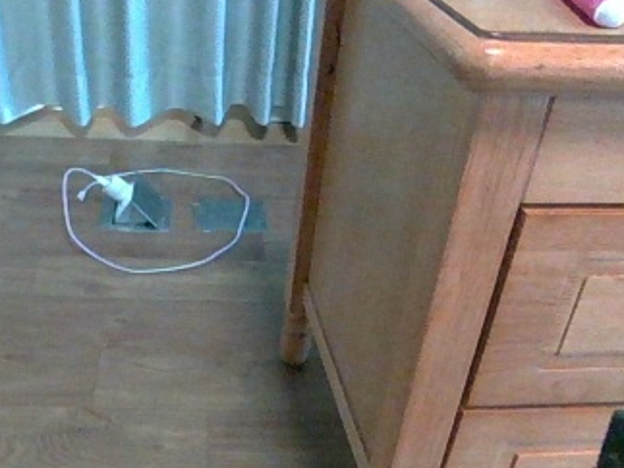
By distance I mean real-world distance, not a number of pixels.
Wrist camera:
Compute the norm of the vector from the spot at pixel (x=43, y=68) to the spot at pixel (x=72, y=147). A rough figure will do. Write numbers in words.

Seventeen centimetres

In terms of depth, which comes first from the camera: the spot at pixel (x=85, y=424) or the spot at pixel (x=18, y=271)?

The spot at pixel (x=85, y=424)

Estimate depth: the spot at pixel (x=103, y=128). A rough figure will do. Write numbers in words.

One hundred sixty-eight centimetres

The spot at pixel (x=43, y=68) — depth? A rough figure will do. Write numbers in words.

One hundred fifty-six centimetres

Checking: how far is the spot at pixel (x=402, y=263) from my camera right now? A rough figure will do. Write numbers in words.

Fifty-five centimetres

